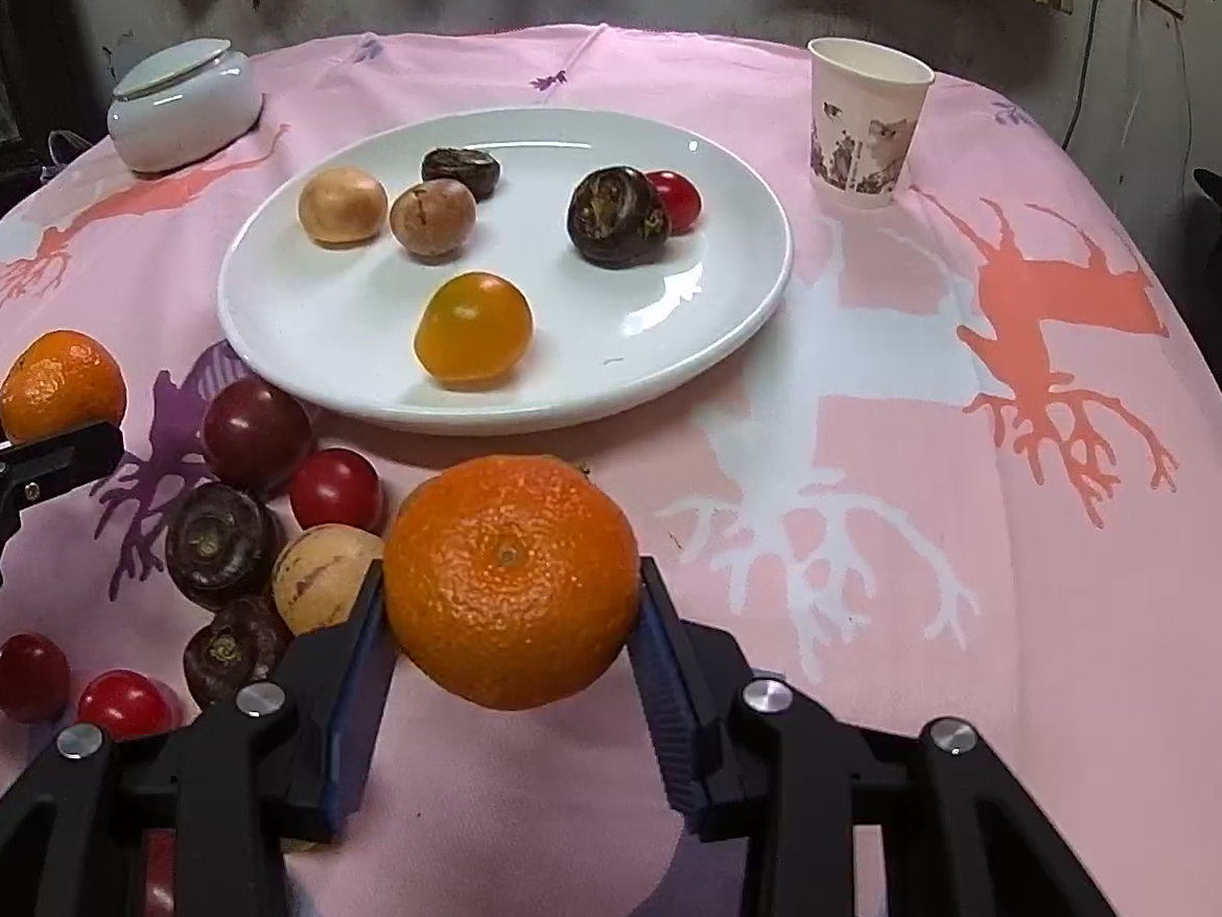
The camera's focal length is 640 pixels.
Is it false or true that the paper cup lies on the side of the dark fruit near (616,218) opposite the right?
False
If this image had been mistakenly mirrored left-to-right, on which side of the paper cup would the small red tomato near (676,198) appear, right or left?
Right
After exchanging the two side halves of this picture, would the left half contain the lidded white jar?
No
